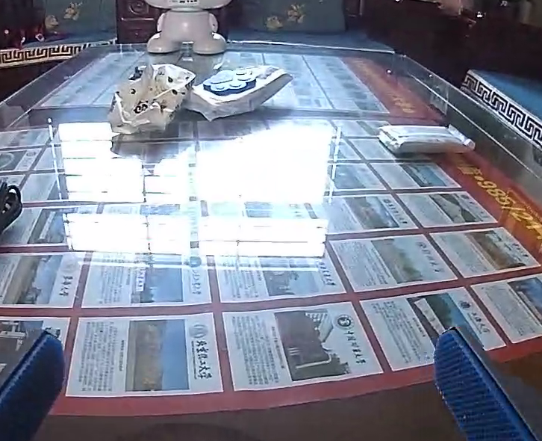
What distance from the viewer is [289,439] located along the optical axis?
0.797 ft

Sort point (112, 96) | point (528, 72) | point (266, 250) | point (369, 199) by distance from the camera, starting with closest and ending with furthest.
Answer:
1. point (266, 250)
2. point (369, 199)
3. point (112, 96)
4. point (528, 72)

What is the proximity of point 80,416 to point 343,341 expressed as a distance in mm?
182

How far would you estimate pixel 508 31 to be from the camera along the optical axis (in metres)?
1.585

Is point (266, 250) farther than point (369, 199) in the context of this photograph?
No

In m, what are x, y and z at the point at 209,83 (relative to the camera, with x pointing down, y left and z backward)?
(-0.227, 0.101, -0.735)

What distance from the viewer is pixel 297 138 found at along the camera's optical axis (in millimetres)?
644

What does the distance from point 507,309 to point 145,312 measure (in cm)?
29.1

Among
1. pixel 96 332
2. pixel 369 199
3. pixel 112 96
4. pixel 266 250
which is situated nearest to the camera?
pixel 96 332

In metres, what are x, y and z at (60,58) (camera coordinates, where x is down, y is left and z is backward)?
(-0.663, 0.866, -1.669)

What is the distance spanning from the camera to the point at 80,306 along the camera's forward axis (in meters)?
0.323

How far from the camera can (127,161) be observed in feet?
1.800

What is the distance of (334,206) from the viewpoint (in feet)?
1.577

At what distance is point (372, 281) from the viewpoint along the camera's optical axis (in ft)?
1.226

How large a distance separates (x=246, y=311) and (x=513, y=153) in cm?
54.8

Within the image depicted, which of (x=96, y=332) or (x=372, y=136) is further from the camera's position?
(x=372, y=136)

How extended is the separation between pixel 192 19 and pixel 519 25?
135.1cm

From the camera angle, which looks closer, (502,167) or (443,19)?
(502,167)

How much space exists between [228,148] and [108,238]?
0.804 ft

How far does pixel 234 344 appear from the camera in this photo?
12.02 inches

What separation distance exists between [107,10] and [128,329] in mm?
2101

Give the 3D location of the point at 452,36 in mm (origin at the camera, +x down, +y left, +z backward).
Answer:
(-751, -759, -1696)

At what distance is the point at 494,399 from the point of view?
0.082m
